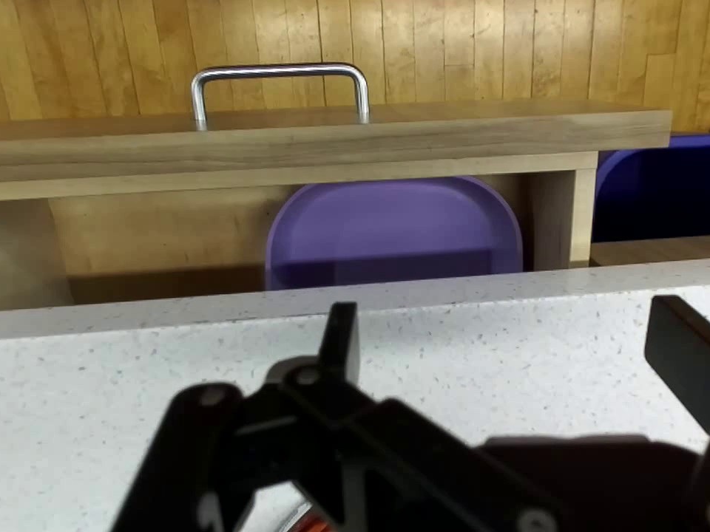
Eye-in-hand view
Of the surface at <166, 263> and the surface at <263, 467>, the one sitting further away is the surface at <166, 263>.
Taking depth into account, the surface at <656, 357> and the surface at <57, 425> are 26.8 cm apart.
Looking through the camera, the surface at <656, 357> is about 15.0 cm away.
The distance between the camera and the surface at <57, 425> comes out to 27.7 cm.
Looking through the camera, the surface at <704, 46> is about 107.5 cm away.
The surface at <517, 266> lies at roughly 39.0 cm from the camera.
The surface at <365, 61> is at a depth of 110.7 cm.
